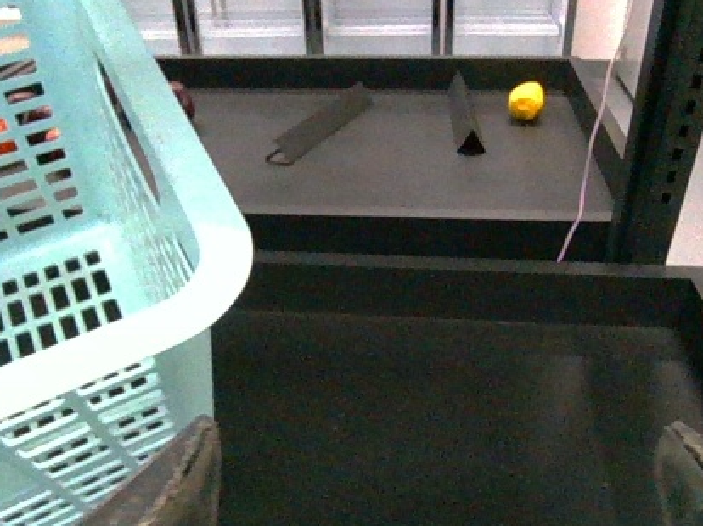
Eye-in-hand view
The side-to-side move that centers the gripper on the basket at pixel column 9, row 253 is 25.3 cm left.
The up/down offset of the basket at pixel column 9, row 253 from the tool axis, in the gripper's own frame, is 12.8 cm down.
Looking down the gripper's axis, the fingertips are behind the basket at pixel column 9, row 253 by 31.6 cm.
